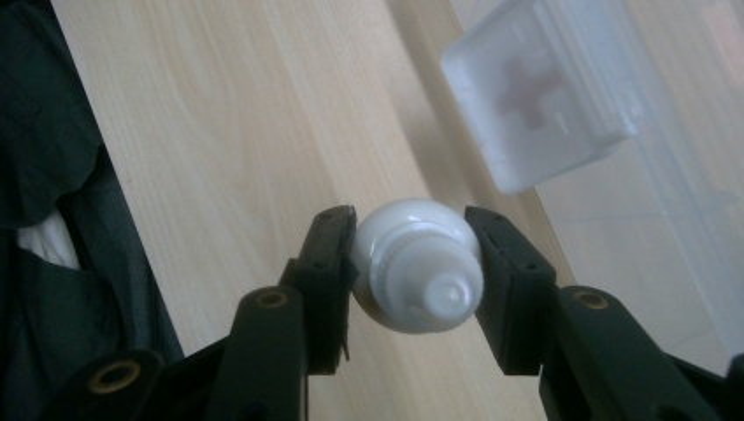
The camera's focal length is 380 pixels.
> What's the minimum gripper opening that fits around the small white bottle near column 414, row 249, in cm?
2.7 centimetres
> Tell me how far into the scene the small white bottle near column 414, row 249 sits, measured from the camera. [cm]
7.9 centimetres
